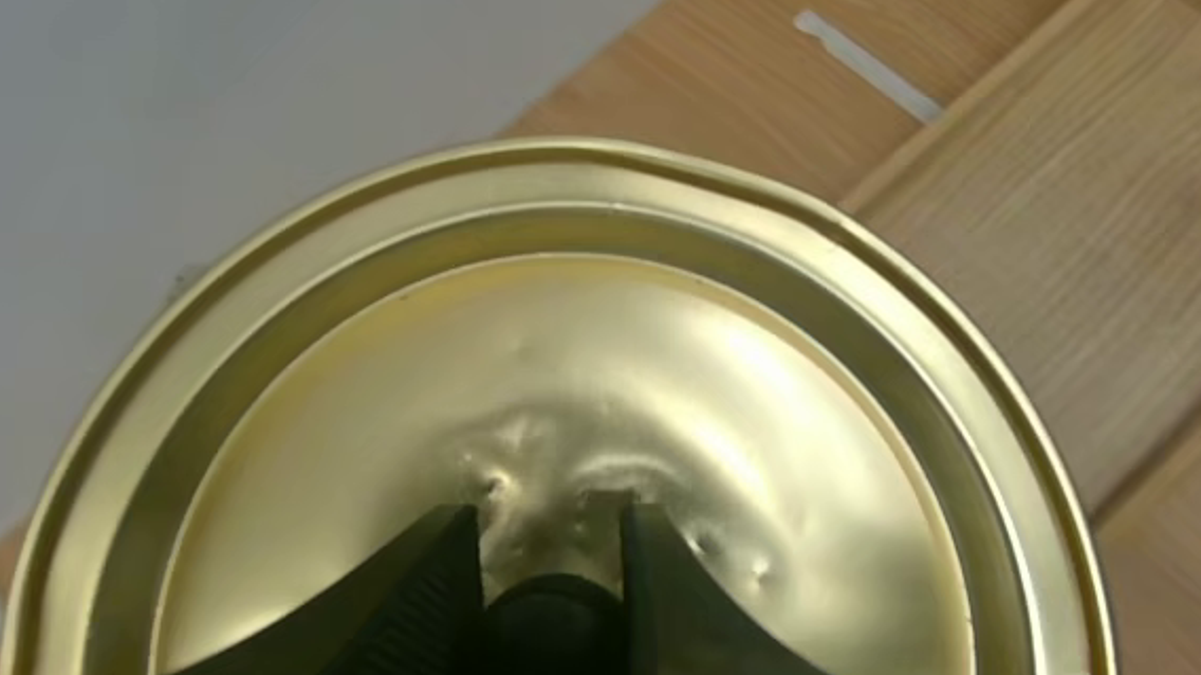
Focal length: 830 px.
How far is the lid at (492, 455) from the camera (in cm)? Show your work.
Real size ≈ 15.5 cm
Edges: (88, 414), (1081, 516)
Size in the image = √((1081 - 88)² + (516 - 414)²) = 998 px
Depth = focal length × real size / size in the image = 830 × 15.5 / 998 = 12.9 cm
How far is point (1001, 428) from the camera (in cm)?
13.0
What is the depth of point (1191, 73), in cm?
35.5
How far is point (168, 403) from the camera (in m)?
0.13
